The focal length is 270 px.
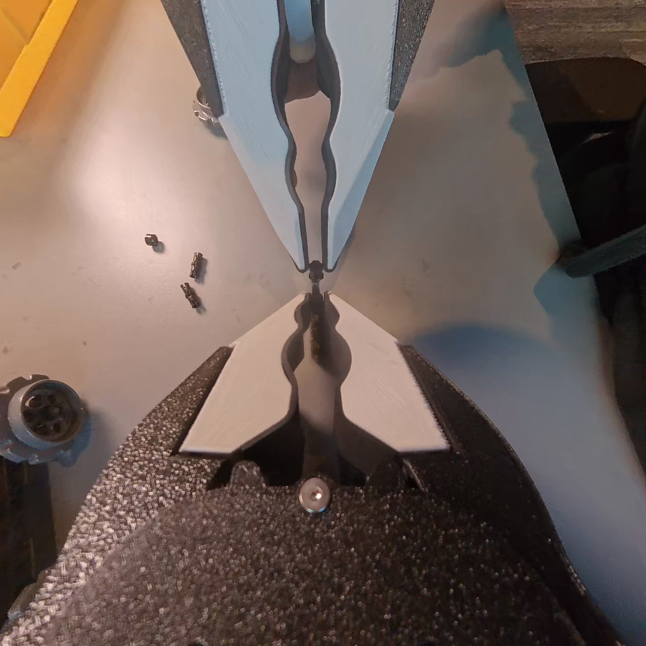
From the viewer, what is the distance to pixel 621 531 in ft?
0.426

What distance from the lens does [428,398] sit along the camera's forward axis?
0.077 metres

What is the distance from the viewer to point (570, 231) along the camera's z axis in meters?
0.178

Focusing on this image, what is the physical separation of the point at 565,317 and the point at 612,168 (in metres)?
0.103

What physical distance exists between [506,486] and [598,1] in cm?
253.8

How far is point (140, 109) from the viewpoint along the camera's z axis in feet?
0.680

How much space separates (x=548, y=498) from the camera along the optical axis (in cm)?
13.4

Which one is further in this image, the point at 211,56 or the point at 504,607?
the point at 211,56

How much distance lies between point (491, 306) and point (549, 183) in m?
0.107

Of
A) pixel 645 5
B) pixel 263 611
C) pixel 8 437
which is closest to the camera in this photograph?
pixel 263 611

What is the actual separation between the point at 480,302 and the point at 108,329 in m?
0.221

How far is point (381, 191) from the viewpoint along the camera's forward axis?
18.7 cm

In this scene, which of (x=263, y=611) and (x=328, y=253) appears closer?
(x=263, y=611)

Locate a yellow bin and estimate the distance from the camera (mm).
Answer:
(31, 59), 205 mm

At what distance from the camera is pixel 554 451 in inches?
5.51

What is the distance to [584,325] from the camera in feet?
0.523

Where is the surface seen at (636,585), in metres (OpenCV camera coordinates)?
(0.143, 0.120, 0.123)

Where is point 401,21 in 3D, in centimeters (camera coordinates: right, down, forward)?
(2.6, -10.0, 9.0)

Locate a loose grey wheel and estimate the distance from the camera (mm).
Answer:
(43,416), 123 mm
